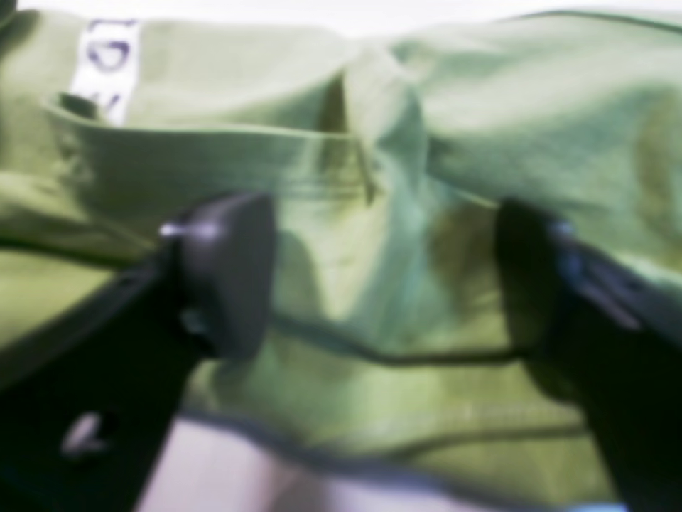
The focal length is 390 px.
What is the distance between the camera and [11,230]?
0.121 metres

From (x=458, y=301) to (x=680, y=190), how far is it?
5.9 centimetres

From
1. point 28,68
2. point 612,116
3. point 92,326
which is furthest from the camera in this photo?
point 28,68

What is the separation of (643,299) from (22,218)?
0.152 meters

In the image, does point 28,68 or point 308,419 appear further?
point 28,68

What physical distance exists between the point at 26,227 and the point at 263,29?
0.088 m

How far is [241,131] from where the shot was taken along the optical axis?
0.099 meters

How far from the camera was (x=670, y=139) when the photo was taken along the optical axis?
3.33 inches

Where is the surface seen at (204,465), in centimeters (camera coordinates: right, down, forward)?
(-3.9, 6.1, 11.7)

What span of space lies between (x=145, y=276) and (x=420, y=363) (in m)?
0.065

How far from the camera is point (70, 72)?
0.429 feet

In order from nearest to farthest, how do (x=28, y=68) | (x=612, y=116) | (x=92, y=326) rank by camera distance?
(x=92, y=326) < (x=612, y=116) < (x=28, y=68)

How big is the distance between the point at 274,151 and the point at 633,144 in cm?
8.9

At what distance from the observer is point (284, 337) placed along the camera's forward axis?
104mm

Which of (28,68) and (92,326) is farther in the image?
(28,68)

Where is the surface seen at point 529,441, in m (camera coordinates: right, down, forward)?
(0.045, 0.044, 0.088)

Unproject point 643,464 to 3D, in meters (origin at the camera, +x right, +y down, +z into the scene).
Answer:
(0.049, 0.034, 0.058)

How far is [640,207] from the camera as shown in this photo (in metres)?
0.088

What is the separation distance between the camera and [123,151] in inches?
4.10

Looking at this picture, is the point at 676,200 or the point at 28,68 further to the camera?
the point at 28,68

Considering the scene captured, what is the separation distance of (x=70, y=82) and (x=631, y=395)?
0.167 meters

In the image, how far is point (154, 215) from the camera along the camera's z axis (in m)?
0.113

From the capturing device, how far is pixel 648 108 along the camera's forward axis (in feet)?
0.283
